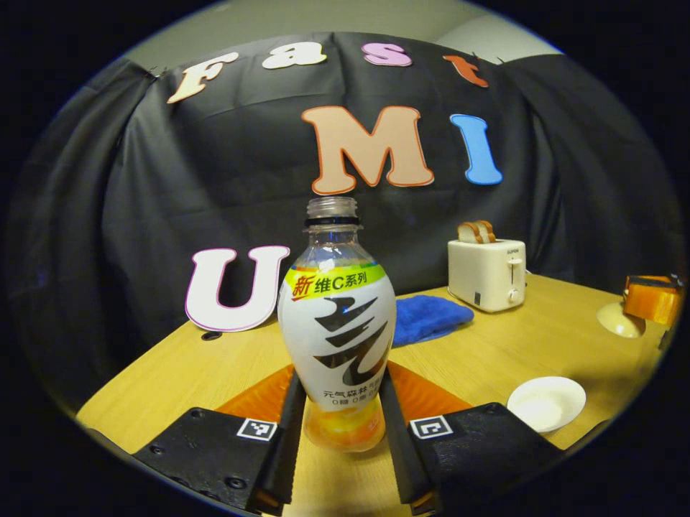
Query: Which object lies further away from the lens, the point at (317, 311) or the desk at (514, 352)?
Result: The desk at (514, 352).
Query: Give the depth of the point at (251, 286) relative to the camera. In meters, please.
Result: 0.683 m.
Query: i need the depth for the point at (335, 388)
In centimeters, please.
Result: 9.4 cm.
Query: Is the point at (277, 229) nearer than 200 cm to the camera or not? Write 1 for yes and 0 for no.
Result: 1
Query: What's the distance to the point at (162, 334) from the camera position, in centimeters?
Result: 57.3 cm.
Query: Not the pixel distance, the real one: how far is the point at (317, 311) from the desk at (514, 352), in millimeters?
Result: 350 mm.
